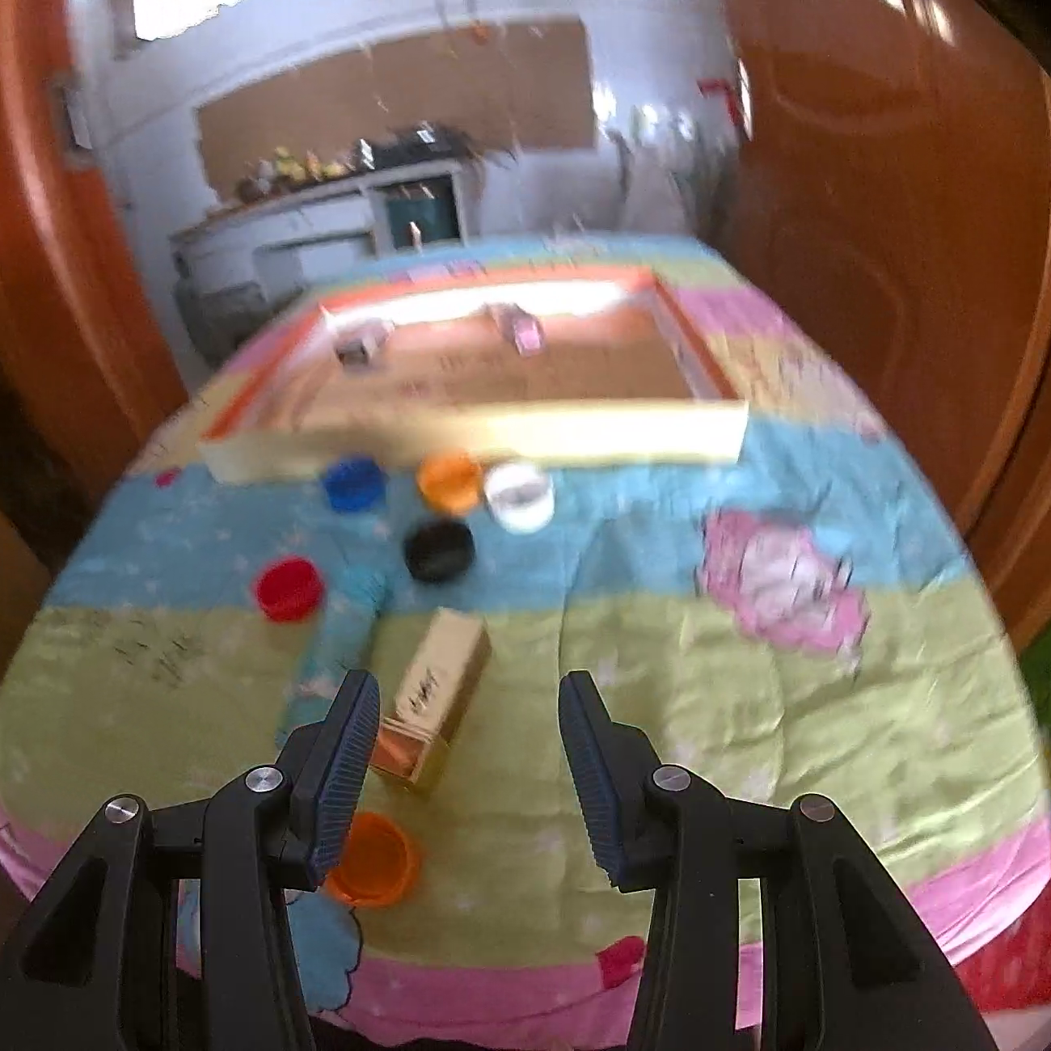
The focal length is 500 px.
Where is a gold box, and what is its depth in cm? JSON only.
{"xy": [434, 695], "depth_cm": 15.2}
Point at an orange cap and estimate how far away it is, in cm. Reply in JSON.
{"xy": [372, 857], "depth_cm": 12.7}
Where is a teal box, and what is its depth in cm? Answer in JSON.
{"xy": [335, 646], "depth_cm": 17.9}
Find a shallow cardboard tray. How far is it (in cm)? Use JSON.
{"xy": [482, 436], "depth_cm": 23.7}
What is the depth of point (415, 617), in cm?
19.4
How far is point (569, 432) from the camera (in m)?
0.229
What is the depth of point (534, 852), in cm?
12.8
